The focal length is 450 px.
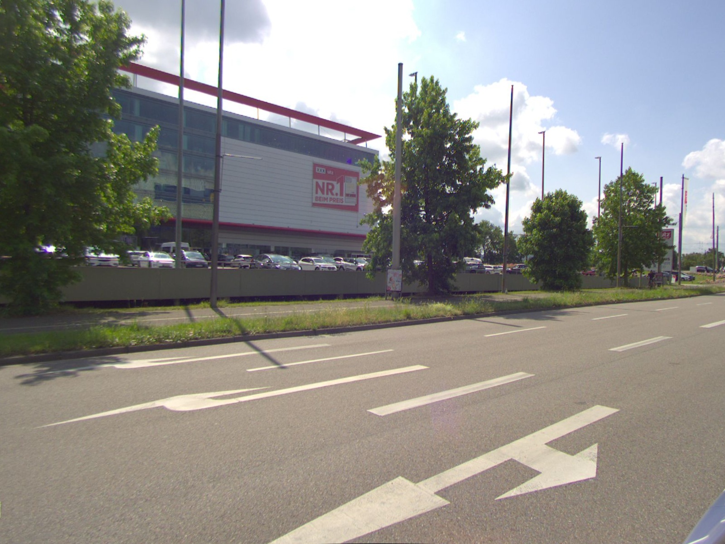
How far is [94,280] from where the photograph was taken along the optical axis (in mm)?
17735

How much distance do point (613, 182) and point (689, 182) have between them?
1367cm

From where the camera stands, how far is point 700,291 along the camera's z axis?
31618 millimetres

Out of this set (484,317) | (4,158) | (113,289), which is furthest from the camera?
(113,289)

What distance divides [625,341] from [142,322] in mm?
11040

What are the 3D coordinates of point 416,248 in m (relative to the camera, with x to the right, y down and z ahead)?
(2.46, -1.04, 20.22)

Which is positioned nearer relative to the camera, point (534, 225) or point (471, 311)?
point (471, 311)

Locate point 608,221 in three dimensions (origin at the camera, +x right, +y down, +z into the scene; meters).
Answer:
(20.95, -4.12, 37.51)

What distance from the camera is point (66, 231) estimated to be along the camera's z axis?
1276cm

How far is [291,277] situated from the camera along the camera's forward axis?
23.3 meters

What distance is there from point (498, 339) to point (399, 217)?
12.7 meters

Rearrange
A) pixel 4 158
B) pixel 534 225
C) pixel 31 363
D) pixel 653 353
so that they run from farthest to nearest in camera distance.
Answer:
1. pixel 534 225
2. pixel 4 158
3. pixel 653 353
4. pixel 31 363

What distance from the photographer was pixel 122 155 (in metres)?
12.1

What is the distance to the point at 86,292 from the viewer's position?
57.7 feet

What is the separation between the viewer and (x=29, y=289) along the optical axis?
38.8 ft

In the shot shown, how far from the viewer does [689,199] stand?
45812mm

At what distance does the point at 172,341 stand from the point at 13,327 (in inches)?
163

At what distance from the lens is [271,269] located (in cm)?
2259

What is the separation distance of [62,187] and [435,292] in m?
16.0

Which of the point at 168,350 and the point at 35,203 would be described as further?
the point at 35,203

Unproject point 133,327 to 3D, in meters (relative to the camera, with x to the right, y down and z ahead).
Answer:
(-4.69, 1.09, 9.42)

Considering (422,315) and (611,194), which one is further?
(611,194)

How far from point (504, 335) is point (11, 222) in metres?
12.5
